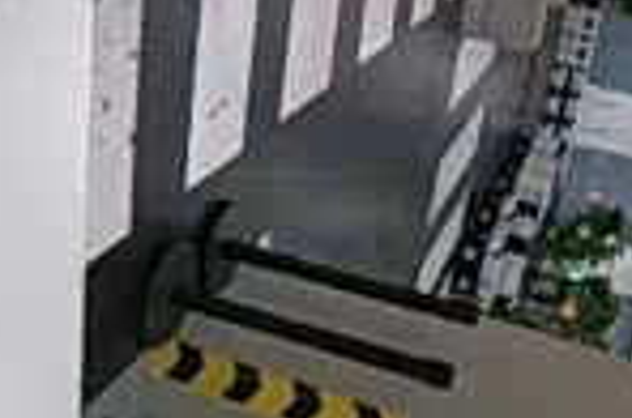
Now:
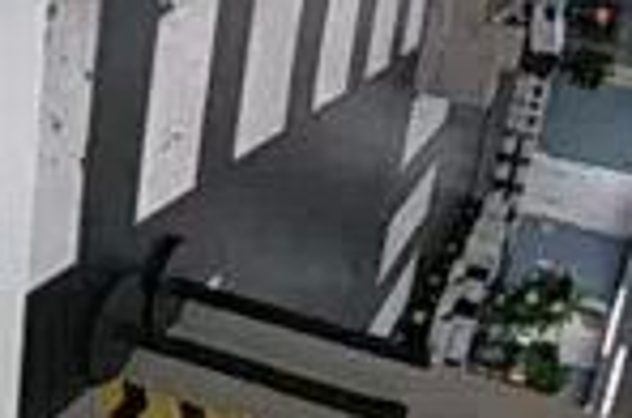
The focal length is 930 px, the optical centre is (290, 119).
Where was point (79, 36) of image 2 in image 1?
[123, 17]
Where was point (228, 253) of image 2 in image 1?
[278, 211]
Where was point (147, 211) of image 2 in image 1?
[197, 177]
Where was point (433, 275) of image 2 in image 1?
[484, 211]
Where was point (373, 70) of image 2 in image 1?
[418, 18]
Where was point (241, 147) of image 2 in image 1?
[287, 107]
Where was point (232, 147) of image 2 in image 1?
[279, 108]
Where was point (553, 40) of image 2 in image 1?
out of view
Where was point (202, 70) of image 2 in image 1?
[247, 36]
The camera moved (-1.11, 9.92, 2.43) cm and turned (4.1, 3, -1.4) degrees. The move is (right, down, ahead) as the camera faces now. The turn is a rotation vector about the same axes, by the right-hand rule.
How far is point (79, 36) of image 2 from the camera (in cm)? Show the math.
Same point in image 1: (123, 17)
Lens distortion: small
With the camera's turn undone = (123, 17) rotated by (-4.1, -3, 1.4) degrees = (75, 79)
Disparity in y = 79 - 36 = 43 px
Pixels from centre = 79 - 119 = -40 px
Depth = (focal length × move down - pixels from centre × move ahead) / disparity = (930 × 9.92 - (-40) × 2.43) / 43 = (9225.6 - (-97.2)) / 43 = 9322.8 / 43 = 216.8 cm
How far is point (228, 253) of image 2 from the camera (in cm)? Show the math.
Same point in image 1: (278, 211)
Lens distortion: small
With the camera's turn undone = (278, 211) rotated by (-4.1, -3, 1.4) degrees = (226, 278)
Disparity in y = 278 - 253 = 25 px
Pixels from centre = 278 - 119 = 159 px
Depth = (focal length × move down - pixels from centre × move ahead) / disparity = (930 × 9.92 - 159 × 2.43) / 25 = (9225.6 - 386.37) / 25 = 8839.23 / 25 = 353.6 cm
